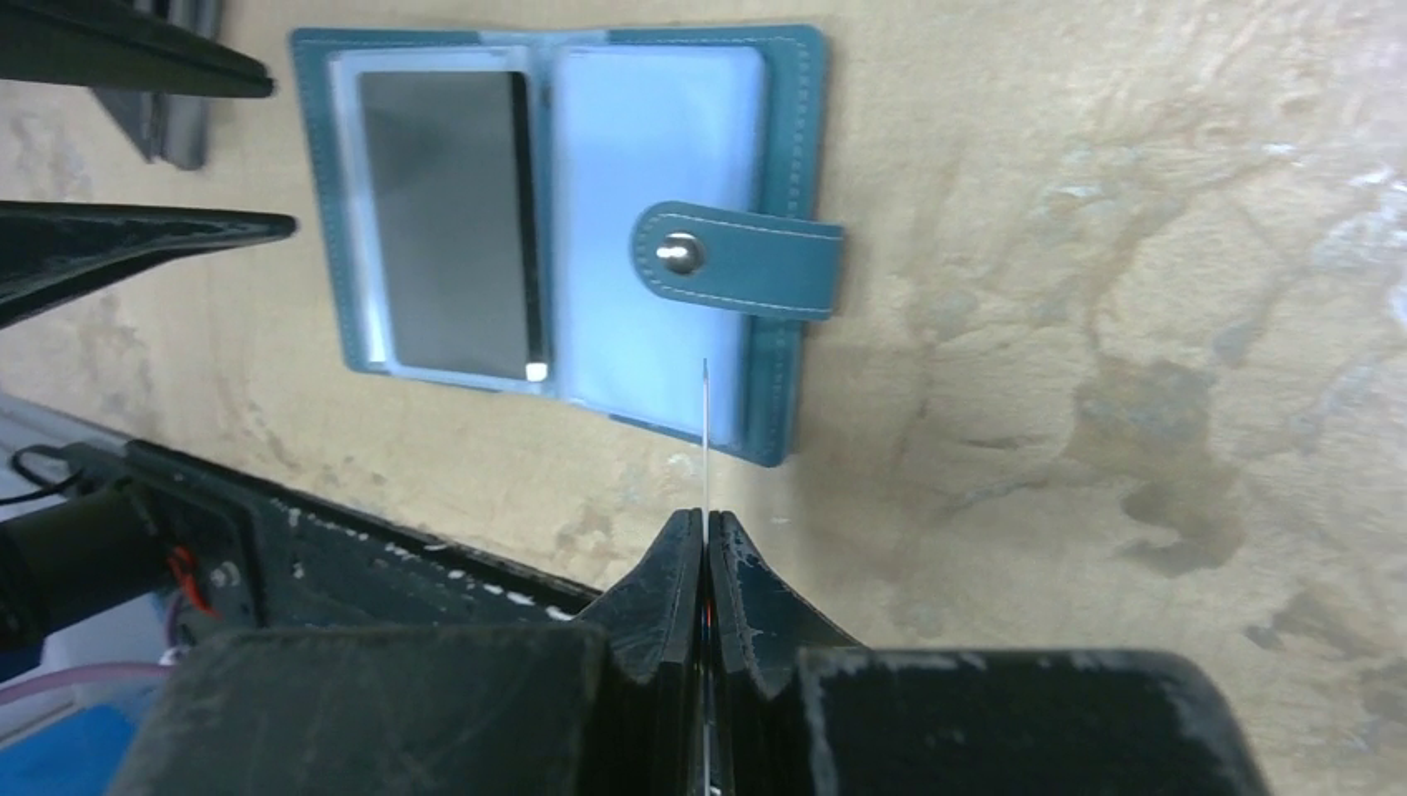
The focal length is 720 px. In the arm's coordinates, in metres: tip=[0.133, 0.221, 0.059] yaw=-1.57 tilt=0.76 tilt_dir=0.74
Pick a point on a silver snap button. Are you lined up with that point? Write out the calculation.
Silver snap button: at (681, 249)
Going straight down, the gripper lands at: (813, 462)
Gap right in the picture ≈ -0.019 m
Gap up in the picture ≈ 0.056 m
Picture right, in the arm's axes = (cos(yaw), sin(yaw)) = (cos(-1.57), sin(-1.57)) = (0.001, -1.000)
Picture up, in the arm's axes = (-sin(yaw), cos(yaw)) = (1.000, 0.001)
Move = gap right · picture right + gap up · picture up = -0.019 · (0.001, -1.000) + 0.056 · (1.000, 0.001) = (0.056, 0.019) m
New position = tip + move = (0.133, 0.221) + (0.056, 0.019) = (0.189, 0.240) m
Length of the move = √(0.056² + 0.019²) = 0.059 m
Lined up (within 0.02 m)? 0.059 ≥ 0.02, so no
